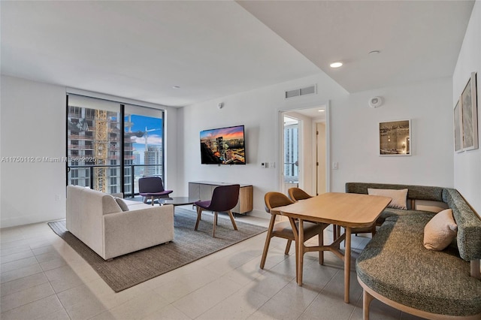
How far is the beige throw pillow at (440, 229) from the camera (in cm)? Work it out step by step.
Endpoints: (442, 210), (442, 250)
Real size ≈ 31.0 cm
Apparent size = 250 - 210 = 40 px
Focal length ≈ 240 px
Distance from the camera = focal length · real size / apparent size = 240 · 31.0 / 40 = 186.0 cm
